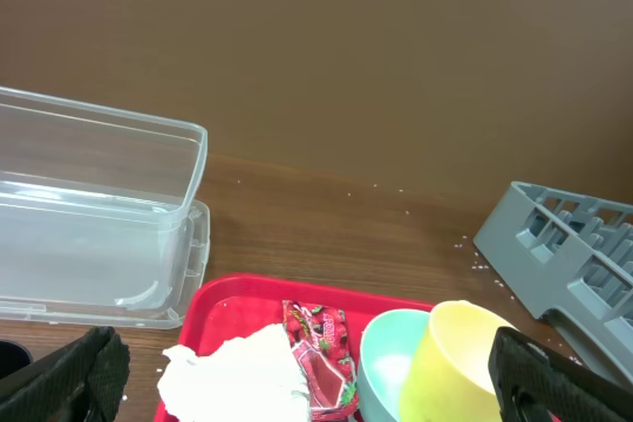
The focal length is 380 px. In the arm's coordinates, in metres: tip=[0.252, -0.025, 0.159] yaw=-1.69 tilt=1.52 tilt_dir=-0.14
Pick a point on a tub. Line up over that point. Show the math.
Tub: pixel (62, 211)
Where the gripper would land: below the image
Offset right in the image: about -0.207 m
Offset up in the image: about 0.258 m
Image right, in the arm's axes = (cos(yaw), sin(yaw)) = (cos(-1.69), sin(-1.69)) = (-0.119, -0.993)
Image up, in the arm's axes = (-sin(yaw), cos(yaw)) = (0.993, -0.119)
Move = offset right * image right + offset up * image up = -0.207 * (-0.119, -0.993) + 0.258 * (0.993, -0.119) = (0.281, 0.175) m
Goal = tip + move = (0.252, -0.025) + (0.281, 0.175) = (0.533, 0.150) m
Length of the move = sqrt(0.281^2 + 0.175^2) = 0.331 m
Lined up already (within 0.02 m)? 0.331 >= 0.02, so no
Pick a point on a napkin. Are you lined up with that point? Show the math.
Napkin: pixel (231, 375)
Where the gripper would land: below the image
Offset right in the image: about -0.013 m
Offset up in the image: about 0.113 m
Image right, in the arm's axes = (cos(yaw), sin(yaw)) = (cos(-1.69), sin(-1.69)) = (-0.119, -0.993)
Image up, in the arm's axes = (-sin(yaw), cos(yaw)) = (0.993, -0.119)
Move = offset right * image right + offset up * image up = -0.013 * (-0.119, -0.993) + 0.113 * (0.993, -0.119) = (0.114, -0.001) m
Goal = tip + move = (0.252, -0.025) + (0.114, -0.001) = (0.366, -0.026) m
Length of the move = sqrt(0.114^2 + (-0.001)^2) = 0.114 m
Lined up (within 0.02 m)? 0.114 >= 0.02, so no
